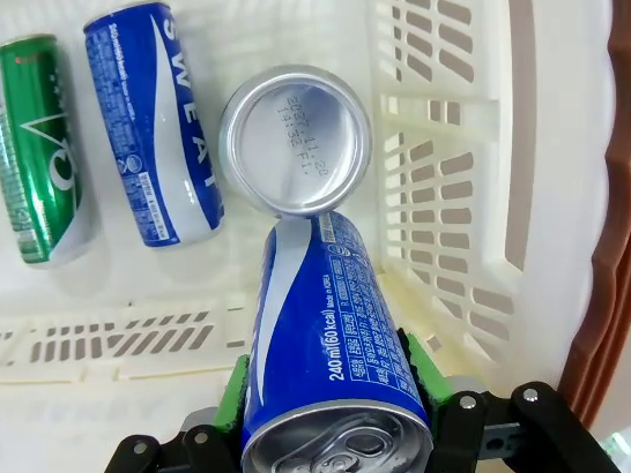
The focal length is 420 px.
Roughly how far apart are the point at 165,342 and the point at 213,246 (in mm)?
74

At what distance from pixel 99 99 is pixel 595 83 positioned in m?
0.220

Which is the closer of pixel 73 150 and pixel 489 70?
pixel 489 70

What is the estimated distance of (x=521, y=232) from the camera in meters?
0.133

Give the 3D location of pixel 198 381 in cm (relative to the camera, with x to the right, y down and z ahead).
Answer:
(-5.8, 7.2, 19.5)

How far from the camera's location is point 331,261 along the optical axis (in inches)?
5.81

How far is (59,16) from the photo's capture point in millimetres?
206

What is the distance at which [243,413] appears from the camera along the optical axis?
0.360 ft

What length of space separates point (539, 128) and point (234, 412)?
120 mm

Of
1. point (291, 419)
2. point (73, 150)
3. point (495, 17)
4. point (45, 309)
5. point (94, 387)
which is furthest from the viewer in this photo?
point (45, 309)

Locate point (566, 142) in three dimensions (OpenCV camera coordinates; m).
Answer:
(0.069, -0.026, 0.099)

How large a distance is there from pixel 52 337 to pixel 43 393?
6.5cm

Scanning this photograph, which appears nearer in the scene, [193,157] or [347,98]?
[347,98]

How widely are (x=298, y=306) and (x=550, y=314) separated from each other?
0.078 m

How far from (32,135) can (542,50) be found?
0.236 metres

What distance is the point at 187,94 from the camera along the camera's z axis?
0.688ft

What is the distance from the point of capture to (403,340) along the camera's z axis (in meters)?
0.134

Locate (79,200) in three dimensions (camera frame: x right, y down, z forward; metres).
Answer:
(-0.141, -0.022, 0.223)

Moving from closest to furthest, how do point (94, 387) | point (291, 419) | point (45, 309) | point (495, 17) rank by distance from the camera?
point (291, 419) < point (495, 17) < point (94, 387) < point (45, 309)

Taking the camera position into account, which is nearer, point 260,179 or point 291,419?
point 291,419

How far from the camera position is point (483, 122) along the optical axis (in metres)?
0.148

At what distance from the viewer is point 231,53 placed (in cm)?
23.7

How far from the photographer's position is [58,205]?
206mm
